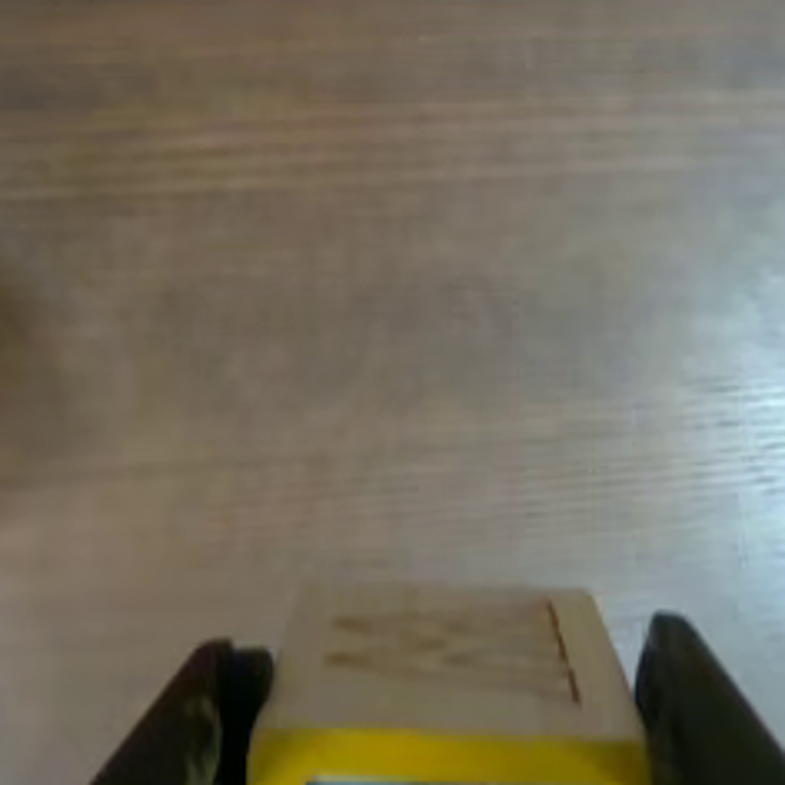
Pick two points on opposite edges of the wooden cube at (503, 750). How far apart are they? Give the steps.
True span ≈ 2.8 cm
Edge pixels: (251, 750), (643, 750)
Apparent span = 643 - 251 = 392 px
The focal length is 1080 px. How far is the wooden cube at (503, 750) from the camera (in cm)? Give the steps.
Distance = focal length · true span / apparent span = 1080 · 2.8 / 392 = 7.7 cm
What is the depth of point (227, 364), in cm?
15.7
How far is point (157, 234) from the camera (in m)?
0.147
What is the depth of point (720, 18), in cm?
14.6
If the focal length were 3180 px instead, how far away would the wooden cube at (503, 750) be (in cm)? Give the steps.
Distance = focal length · true span / apparent span = 3180 · 2.8 / 392 = 22.7 cm
